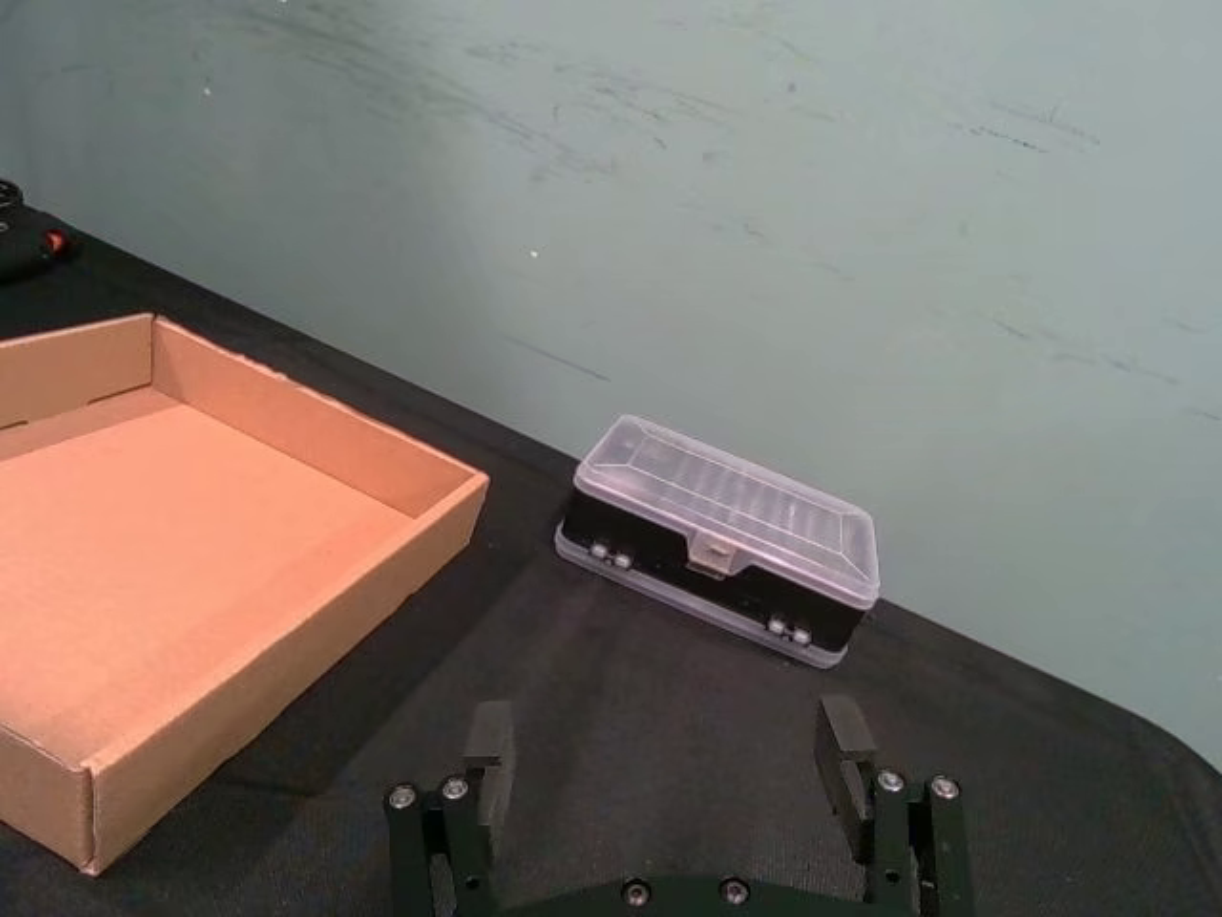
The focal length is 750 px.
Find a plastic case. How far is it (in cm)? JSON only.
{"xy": [711, 533], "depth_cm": 34.9}
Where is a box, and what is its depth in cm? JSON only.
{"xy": [214, 526], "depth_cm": 31.7}
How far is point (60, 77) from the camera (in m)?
0.84
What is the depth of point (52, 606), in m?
0.26
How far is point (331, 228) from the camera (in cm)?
78.7
